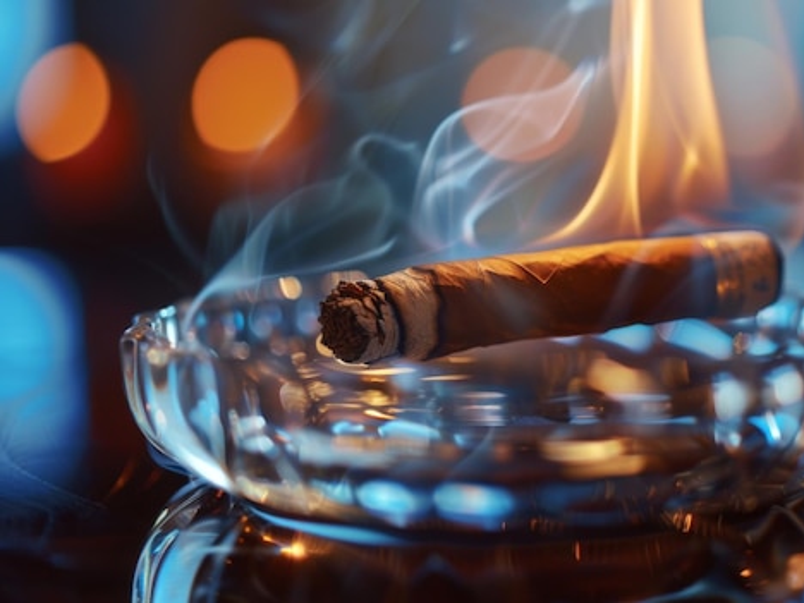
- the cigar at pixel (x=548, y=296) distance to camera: 0.374 m
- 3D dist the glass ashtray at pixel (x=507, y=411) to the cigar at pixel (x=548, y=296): 0.064 m
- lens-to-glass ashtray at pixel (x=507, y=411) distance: 0.313 m
